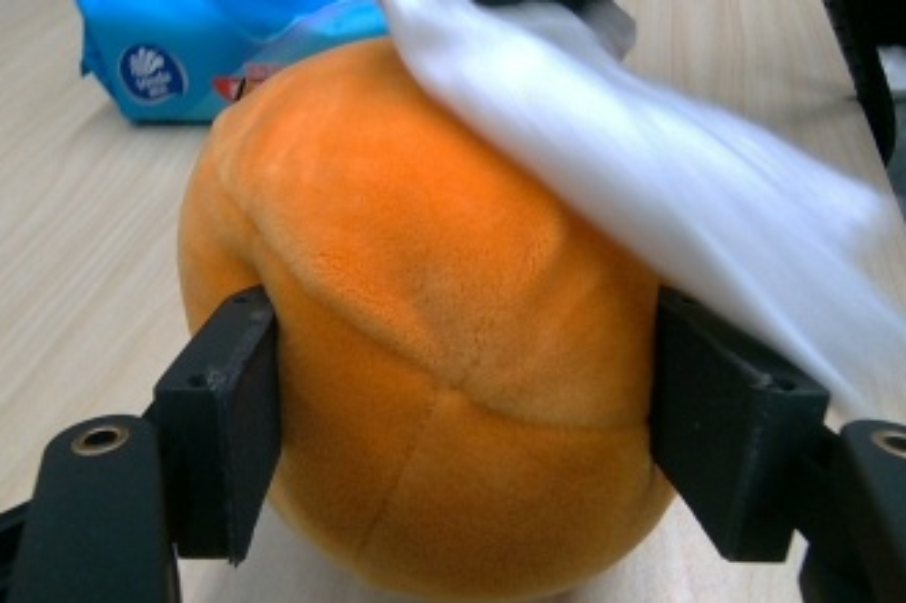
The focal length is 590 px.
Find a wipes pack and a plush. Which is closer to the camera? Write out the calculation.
Wipes pack: at (200, 20), depth ≈ 25.5 cm
Plush: at (468, 481), depth ≈ 7.8 cm
Compare the depths: 7.8 < 25.5
Closer: plush
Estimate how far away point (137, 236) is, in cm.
24.8
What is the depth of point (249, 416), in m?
0.075
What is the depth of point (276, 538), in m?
0.158
